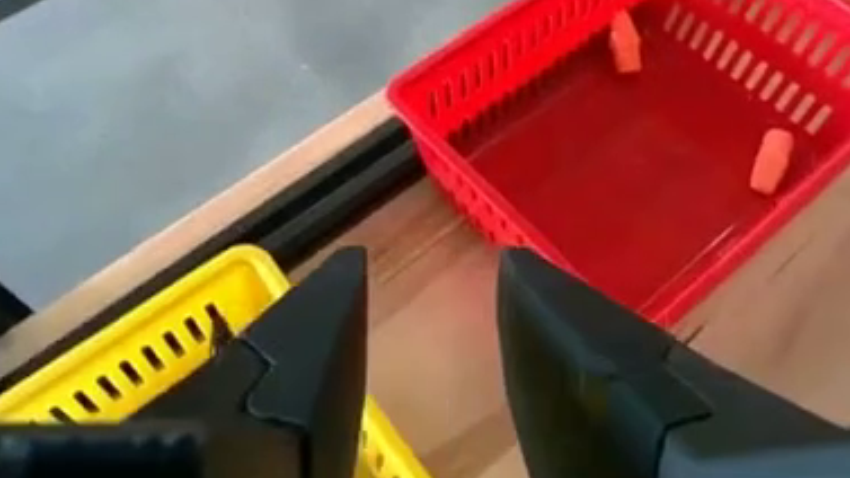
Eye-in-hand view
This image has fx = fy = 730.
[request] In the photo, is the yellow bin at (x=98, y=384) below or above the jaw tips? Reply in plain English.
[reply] The yellow bin at (x=98, y=384) appears below the jaw tips in the photo.
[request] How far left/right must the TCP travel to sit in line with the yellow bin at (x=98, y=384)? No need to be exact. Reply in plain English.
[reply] Lining my fingers up with the yellow bin at (x=98, y=384) takes a sideways move of 96 mm left.
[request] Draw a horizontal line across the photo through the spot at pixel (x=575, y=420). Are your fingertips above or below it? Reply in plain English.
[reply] In the photo, the fingertips are above the spot at pixel (x=575, y=420).
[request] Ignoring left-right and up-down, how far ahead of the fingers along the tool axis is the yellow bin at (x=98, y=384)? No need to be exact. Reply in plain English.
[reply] Looking down the gripper's axis, the fingertips are behind the yellow bin at (x=98, y=384) by 89 mm.
